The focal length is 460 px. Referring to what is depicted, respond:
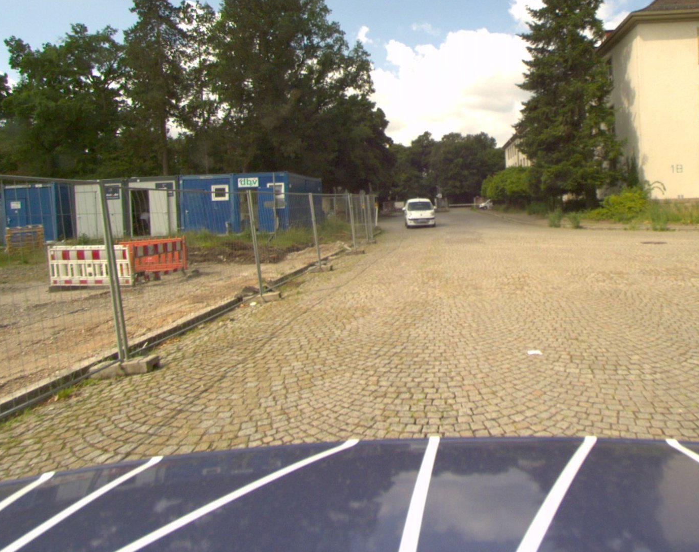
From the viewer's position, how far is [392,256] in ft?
48.6

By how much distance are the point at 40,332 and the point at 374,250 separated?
394 inches

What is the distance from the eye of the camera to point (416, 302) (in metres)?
7.68

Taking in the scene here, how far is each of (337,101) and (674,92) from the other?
2857 cm

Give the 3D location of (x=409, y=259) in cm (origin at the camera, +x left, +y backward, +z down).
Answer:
(-186, -1362, -50)

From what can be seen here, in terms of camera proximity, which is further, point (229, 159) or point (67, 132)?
point (67, 132)

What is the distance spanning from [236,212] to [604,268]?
16.4m

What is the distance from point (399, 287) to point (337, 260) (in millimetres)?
5844

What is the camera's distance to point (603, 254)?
11254 mm

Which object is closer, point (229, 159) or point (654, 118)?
point (654, 118)

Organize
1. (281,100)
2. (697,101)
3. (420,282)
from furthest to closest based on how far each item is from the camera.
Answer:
(281,100)
(697,101)
(420,282)

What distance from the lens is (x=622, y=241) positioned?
13.9 metres

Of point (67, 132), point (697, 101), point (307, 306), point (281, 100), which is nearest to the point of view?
point (307, 306)

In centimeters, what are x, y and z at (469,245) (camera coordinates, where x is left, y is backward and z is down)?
(-417, -1529, -100)

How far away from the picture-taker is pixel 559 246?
1370 cm

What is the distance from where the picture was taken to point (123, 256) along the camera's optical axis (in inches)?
485

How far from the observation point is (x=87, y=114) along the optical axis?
54.0 meters

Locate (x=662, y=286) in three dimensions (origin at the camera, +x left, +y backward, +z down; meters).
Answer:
(-5.40, -7.23, 0.23)

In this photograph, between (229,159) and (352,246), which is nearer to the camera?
(352,246)

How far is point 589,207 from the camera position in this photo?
26.9m

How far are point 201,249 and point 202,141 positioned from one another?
1034 inches

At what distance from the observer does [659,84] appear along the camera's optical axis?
23038 millimetres

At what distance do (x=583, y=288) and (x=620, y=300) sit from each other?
105 centimetres
